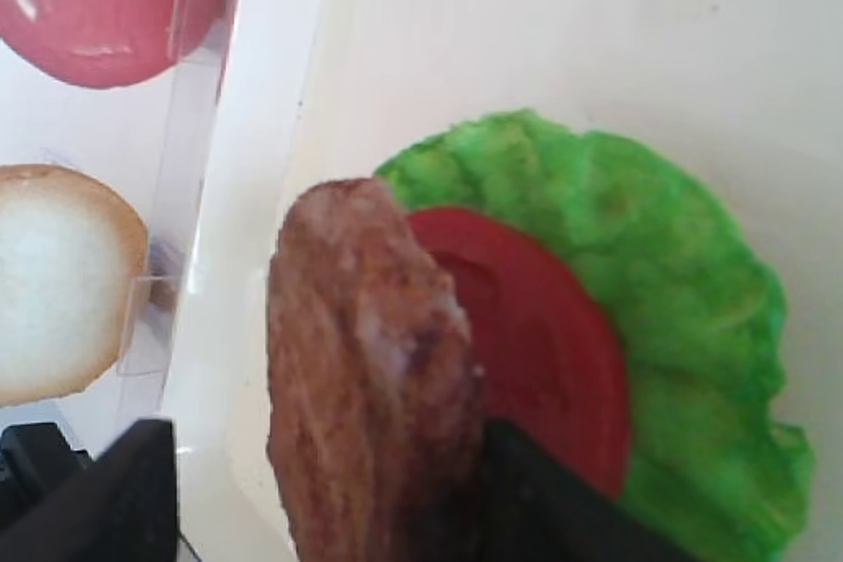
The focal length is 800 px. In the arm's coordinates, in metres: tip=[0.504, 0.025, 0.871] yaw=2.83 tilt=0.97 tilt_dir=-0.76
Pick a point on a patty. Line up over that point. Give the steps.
Patty: at (369, 431)
Going straight down, the gripper lands at: (336, 467)
Offset right in the picture ≈ 0.011 m
Offset up in the picture ≈ 0.007 m
Picture right, in the arm's axes = (cos(yaw), sin(yaw)) = (cos(2.83), sin(2.83)) = (-0.952, 0.307)
Picture up, in the arm's axes = (-sin(yaw), cos(yaw)) = (-0.307, -0.952)
Move = offset right × picture right + offset up × picture up = 0.011 × (-0.952, 0.307) + 0.007 × (-0.307, -0.952) = (-0.013, -0.003) m
New position = tip + move = (0.504, 0.025) + (-0.013, -0.003) = (0.491, 0.022) m
Length of the move = √((-0.013)² + (-0.003)²) = 0.013 m
Lined up to begin with (within 0.02 m)? 0.013 < 0.02, so yes
